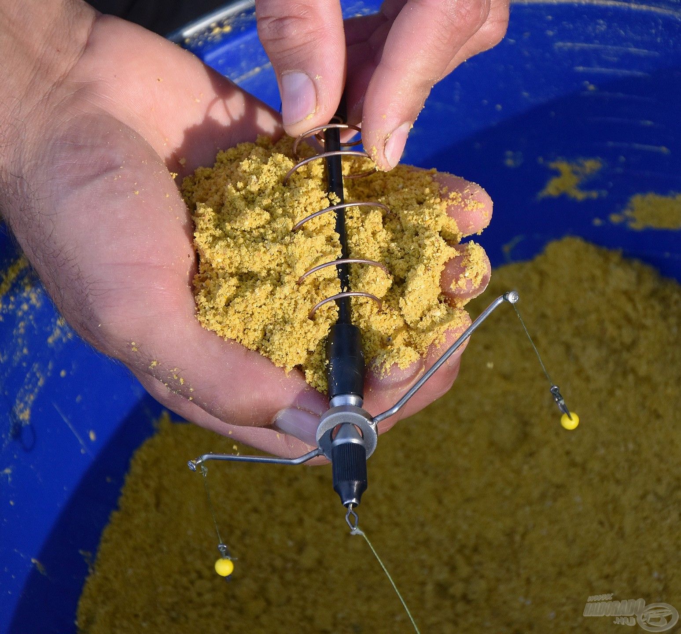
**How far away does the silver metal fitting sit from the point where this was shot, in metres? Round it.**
Approximately 0.31 m.

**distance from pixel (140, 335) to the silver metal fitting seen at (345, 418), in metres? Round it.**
Approximately 0.09 m.

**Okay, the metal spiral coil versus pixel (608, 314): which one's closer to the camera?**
The metal spiral coil.

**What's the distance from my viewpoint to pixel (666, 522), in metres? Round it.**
Approximately 0.43 m.

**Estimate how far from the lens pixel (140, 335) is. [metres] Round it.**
Approximately 0.35 m.

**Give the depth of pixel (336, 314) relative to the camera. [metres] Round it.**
Approximately 0.34 m.

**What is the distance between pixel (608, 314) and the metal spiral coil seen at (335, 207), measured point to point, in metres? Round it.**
Approximately 0.19 m.

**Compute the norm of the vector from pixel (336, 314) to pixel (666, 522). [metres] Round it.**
Approximately 0.19 m.

